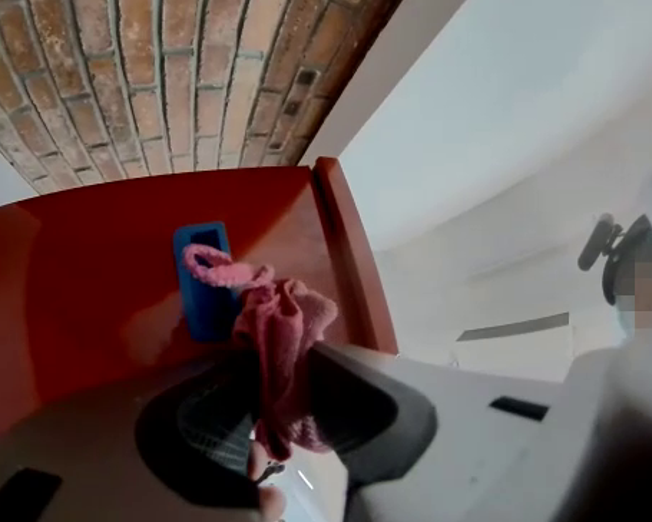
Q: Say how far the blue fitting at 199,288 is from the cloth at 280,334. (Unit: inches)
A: 2.7
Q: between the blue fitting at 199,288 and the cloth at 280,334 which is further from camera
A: blue fitting
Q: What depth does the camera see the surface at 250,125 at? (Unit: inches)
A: 15.3
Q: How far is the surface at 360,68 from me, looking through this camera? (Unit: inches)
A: 11.4
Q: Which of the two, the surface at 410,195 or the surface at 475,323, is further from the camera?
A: surface at 475,323
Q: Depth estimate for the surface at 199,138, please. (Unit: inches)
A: 14.2
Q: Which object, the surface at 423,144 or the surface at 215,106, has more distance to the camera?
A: surface at 423,144
